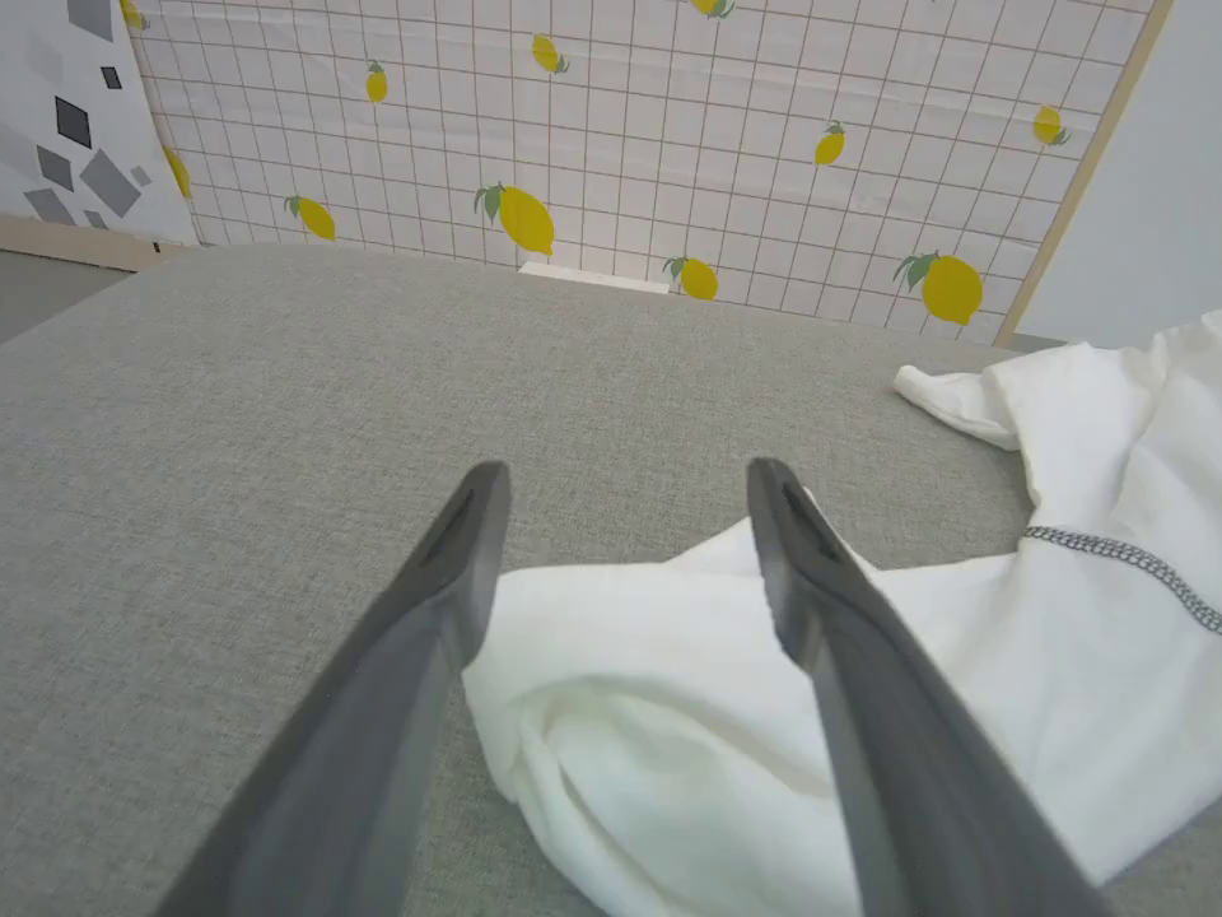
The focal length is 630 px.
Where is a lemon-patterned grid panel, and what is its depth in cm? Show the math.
Location: (610, 129)
Endpoints: (189, 171), (1078, 171)
Size in pixels = 1078 - 189 = 889 px
Real size ≈ 124.8 cm
Distance = focal length · real size / size in pixels = 630 · 124.8 / 889 = 88.4 cm
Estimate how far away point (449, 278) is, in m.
0.400
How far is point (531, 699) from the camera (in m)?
0.148
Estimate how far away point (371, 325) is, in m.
0.341
